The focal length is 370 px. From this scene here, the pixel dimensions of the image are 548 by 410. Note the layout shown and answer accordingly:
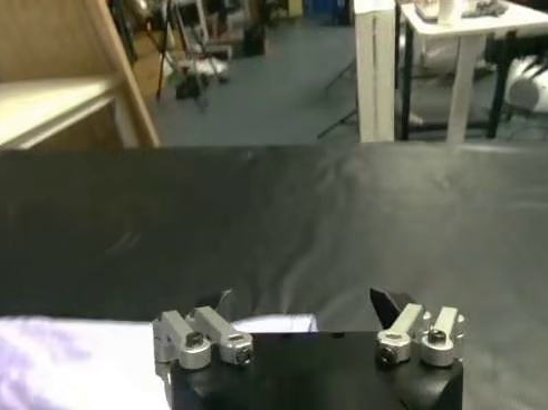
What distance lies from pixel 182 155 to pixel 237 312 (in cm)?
35.3

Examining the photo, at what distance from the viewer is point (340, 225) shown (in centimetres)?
39.7

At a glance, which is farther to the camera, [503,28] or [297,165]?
[503,28]

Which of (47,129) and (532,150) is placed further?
(47,129)

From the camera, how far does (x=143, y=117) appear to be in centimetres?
122.6

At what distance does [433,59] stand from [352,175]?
3.35 meters

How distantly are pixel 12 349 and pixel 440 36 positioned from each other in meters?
1.22

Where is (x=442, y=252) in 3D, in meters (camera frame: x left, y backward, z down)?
(-0.159, -0.340, 0.045)

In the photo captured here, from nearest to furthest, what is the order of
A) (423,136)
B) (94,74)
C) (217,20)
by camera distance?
(94,74), (423,136), (217,20)

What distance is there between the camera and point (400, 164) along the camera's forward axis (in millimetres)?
481

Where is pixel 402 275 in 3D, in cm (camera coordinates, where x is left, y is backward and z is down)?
(-11.5, -32.5, 6.4)

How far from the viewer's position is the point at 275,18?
6.80 m

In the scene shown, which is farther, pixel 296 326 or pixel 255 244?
pixel 255 244

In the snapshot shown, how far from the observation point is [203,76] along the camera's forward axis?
4403 millimetres

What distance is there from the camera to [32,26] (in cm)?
148.1

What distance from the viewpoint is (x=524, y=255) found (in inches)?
12.64

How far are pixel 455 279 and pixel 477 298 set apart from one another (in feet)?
0.08

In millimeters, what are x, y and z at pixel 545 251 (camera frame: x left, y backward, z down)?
(-246, -322, 42)

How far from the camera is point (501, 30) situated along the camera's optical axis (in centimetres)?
103.7

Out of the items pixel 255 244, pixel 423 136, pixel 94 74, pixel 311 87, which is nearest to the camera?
pixel 255 244

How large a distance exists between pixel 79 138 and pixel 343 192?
5.092 ft

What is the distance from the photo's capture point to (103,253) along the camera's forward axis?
41.9cm

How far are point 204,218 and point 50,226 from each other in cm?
21.1
